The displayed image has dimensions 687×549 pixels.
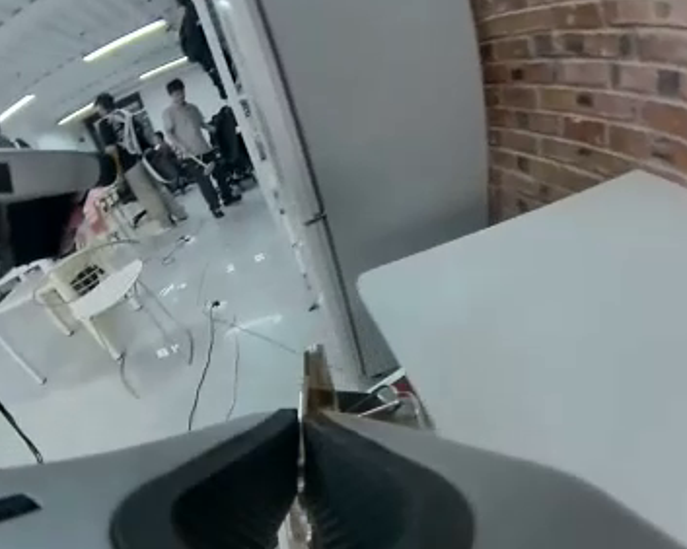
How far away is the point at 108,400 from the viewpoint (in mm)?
1199

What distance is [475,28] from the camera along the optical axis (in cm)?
61.8

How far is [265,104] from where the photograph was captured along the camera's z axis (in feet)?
1.742

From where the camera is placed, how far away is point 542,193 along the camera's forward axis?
27.49 inches

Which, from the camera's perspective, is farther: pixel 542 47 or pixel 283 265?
pixel 283 265

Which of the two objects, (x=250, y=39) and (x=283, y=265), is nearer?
(x=250, y=39)

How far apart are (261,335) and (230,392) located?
13.24 inches

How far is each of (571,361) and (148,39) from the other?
5.453m

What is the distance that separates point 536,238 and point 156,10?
15.967ft

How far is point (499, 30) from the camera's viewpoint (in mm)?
563

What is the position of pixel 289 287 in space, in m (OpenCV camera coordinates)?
(-0.321, 0.076, 1.719)

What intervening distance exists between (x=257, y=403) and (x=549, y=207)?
117.2 centimetres

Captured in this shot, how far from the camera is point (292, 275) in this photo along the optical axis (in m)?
1.815

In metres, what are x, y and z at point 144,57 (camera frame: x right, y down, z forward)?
(-2.913, -3.309, 3.186)

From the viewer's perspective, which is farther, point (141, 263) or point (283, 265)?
point (283, 265)

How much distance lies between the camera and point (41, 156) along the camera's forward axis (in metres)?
0.107

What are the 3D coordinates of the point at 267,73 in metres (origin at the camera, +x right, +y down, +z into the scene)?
(-0.138, -0.392, 0.487)

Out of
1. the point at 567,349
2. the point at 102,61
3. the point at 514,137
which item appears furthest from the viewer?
the point at 102,61

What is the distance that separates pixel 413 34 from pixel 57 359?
104.89 inches

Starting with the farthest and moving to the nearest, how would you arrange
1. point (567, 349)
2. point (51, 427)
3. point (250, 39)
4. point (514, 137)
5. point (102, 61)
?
1. point (102, 61)
2. point (51, 427)
3. point (514, 137)
4. point (250, 39)
5. point (567, 349)

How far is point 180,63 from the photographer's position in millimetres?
3470

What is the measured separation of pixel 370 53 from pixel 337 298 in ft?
1.979

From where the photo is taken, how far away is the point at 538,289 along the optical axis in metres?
0.284
